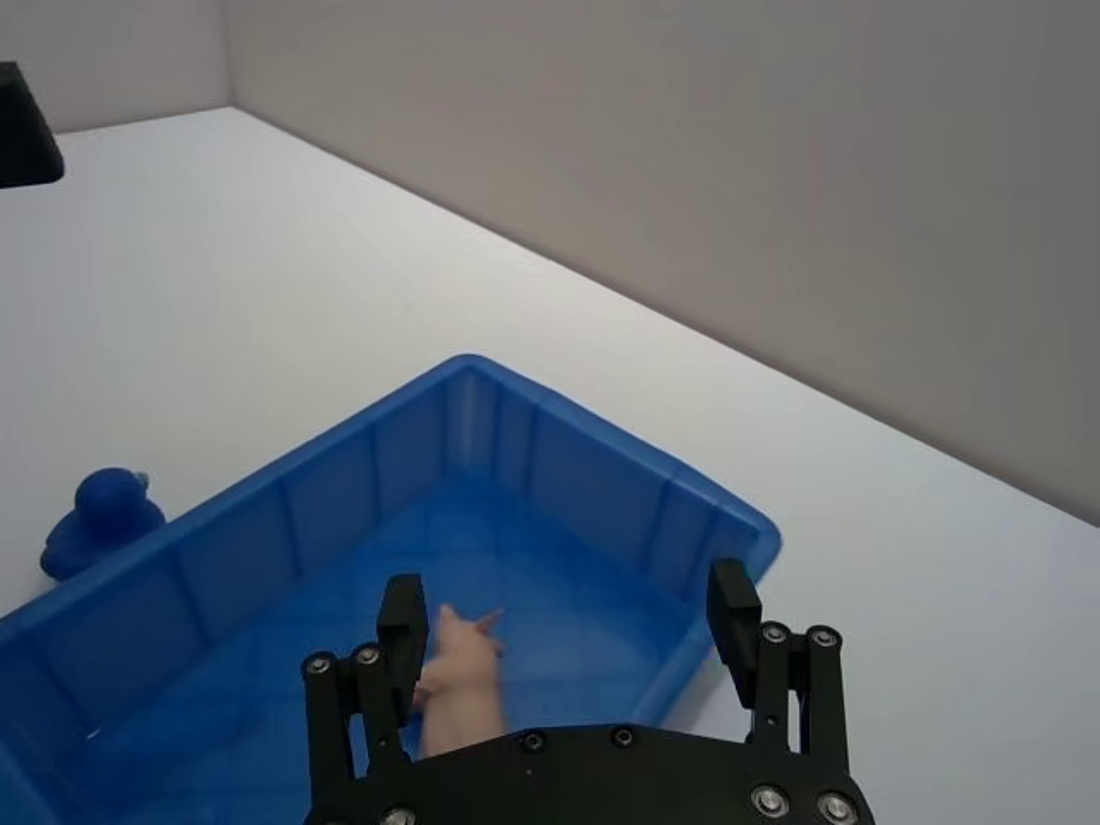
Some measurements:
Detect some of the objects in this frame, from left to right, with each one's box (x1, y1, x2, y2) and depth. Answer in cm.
blue plastic bin: [0, 356, 780, 825]; 26.4 cm
blue rubber duck: [41, 468, 165, 581]; 29.3 cm
pink toy pig: [414, 605, 505, 756]; 25.0 cm

